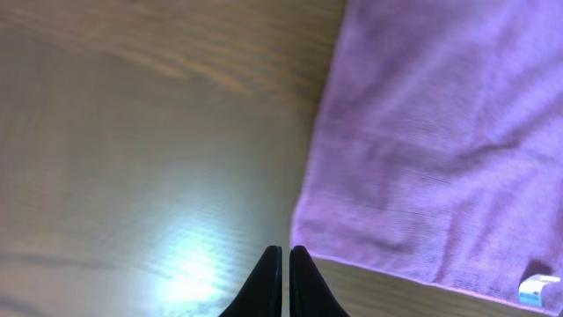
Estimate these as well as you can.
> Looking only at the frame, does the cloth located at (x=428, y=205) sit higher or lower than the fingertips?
In the frame, the cloth located at (x=428, y=205) appears higher than the fingertips.
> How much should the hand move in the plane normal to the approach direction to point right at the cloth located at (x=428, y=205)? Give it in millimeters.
Go 138 millimeters right and 86 millimeters down.
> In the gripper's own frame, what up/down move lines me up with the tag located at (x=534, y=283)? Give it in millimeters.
Go 151 millimeters down.
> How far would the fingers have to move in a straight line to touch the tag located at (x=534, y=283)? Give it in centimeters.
Approximately 30.5 centimeters.
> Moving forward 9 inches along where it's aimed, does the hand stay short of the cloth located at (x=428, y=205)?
no
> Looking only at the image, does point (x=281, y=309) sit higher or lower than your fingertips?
Point (x=281, y=309) is lower in the image.
